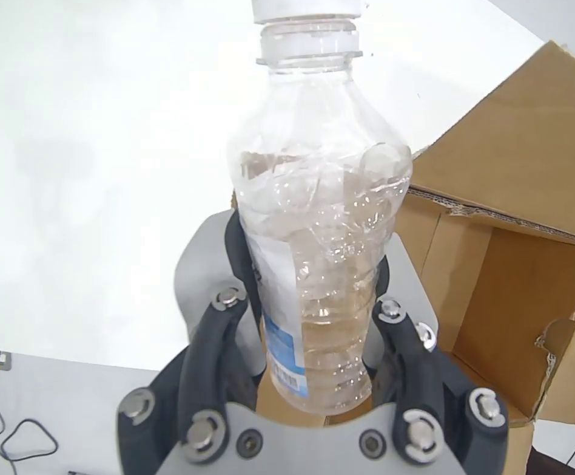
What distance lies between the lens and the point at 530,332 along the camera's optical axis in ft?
1.067

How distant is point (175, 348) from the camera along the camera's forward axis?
1.229 ft

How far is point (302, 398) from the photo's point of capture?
13.4 cm

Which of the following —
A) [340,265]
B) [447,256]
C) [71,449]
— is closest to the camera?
[340,265]

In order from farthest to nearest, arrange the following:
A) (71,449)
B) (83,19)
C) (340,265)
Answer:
(71,449)
(83,19)
(340,265)

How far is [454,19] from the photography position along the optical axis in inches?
13.75

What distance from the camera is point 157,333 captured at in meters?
0.366

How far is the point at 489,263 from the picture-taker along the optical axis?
0.392 meters

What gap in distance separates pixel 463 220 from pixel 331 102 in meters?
0.375

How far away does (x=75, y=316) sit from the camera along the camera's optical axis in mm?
343

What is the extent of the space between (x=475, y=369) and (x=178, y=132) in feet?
1.652

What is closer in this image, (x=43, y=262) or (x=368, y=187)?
(x=368, y=187)

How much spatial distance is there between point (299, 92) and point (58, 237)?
1.140 feet

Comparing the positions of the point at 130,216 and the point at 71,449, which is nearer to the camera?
the point at 130,216

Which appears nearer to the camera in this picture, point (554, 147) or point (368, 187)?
point (368, 187)

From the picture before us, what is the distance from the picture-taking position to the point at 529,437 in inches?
11.99

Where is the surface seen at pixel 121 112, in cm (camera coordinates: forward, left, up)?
(30.9, 17.2, 12.9)

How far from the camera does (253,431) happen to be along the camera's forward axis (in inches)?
2.42

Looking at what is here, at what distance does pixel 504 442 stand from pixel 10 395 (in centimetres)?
138.5

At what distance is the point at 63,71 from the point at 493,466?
0.416 metres

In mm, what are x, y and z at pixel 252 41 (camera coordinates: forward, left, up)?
(315, 39, 215)

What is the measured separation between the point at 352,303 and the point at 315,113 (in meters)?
0.068

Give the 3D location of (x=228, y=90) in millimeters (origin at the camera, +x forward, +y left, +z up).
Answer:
(323, 64, 161)
